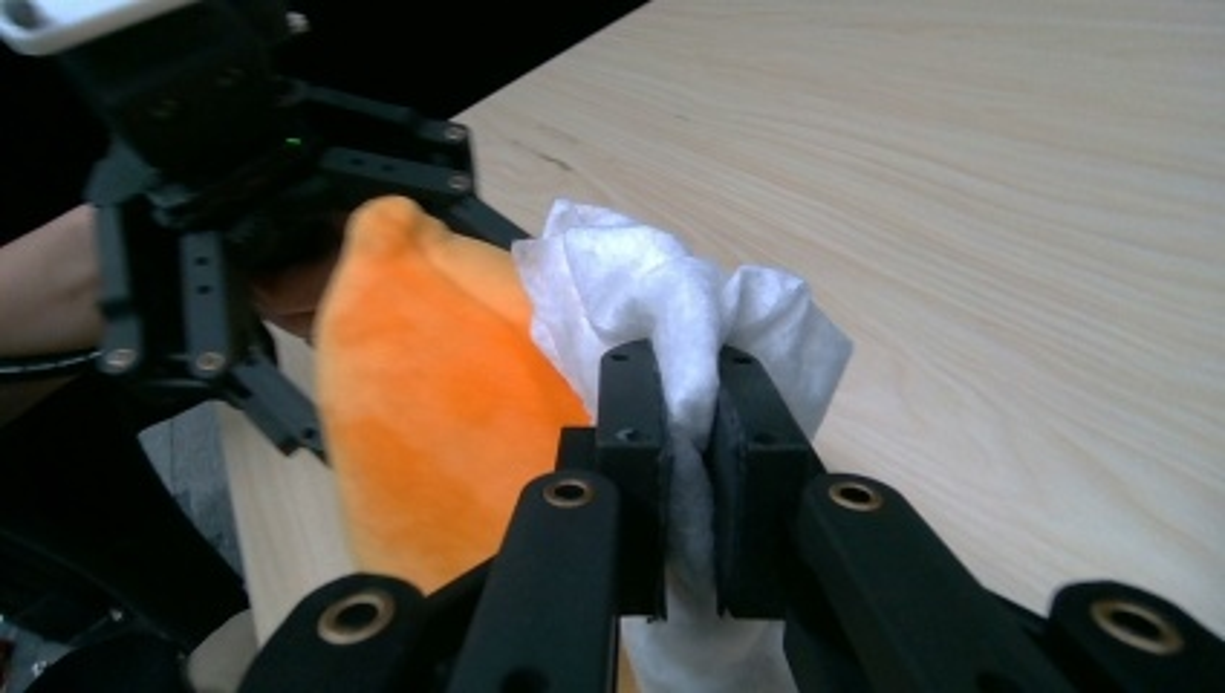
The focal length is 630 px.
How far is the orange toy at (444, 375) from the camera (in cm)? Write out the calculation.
Physical size: about 4.1 cm
Edges: (326, 433), (528, 334)
Apparent size = sqrt((528 - 326)^2 + (433 - 334)^2) = 225 px
Distance from the camera = focal length * physical size / apparent size = 630 * 4.1 / 225 = 11.5 cm
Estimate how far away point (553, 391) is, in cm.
11.8
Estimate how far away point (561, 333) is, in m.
0.12
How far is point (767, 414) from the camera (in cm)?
7.9
